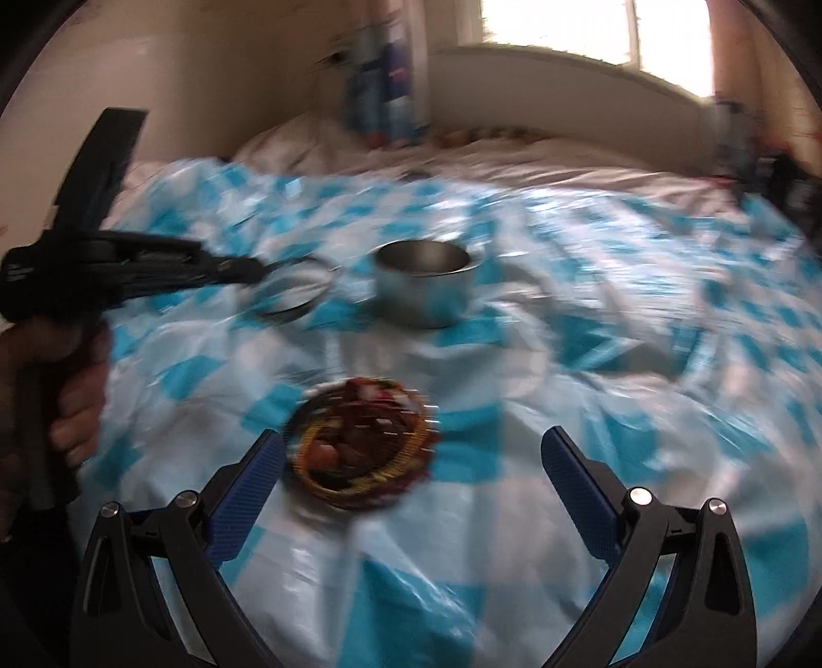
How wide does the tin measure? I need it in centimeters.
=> To grasp the tin, the gripper must open about 8.4 centimetres.
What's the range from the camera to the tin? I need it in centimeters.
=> In camera coordinates, the tin has a depth of 24.6 centimetres.
